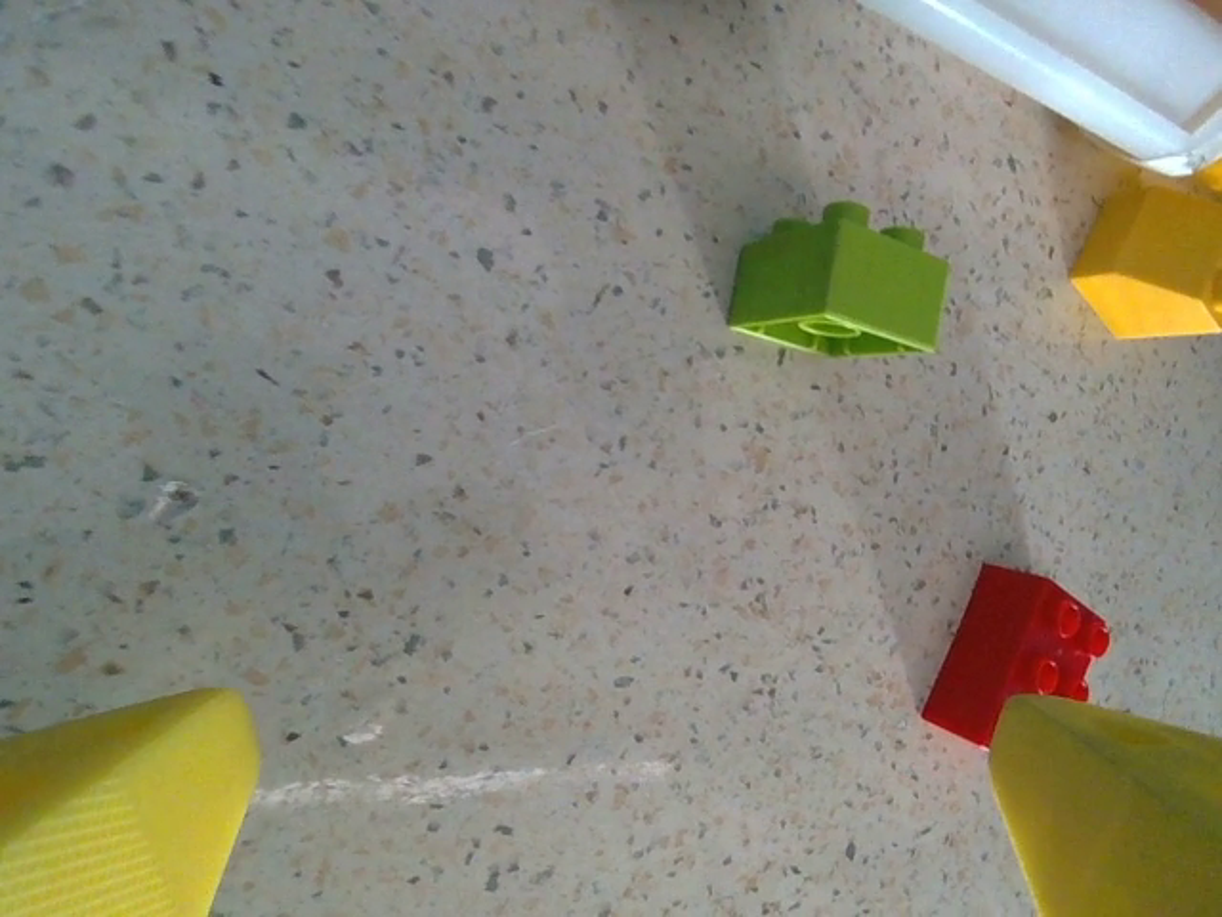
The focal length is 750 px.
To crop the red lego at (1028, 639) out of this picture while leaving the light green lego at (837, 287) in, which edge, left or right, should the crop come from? Right.
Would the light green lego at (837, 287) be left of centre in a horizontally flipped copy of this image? Yes.
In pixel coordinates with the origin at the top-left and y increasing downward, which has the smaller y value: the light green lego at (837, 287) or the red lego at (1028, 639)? The light green lego.
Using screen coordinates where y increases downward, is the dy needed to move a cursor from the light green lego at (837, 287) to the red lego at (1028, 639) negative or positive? Positive.
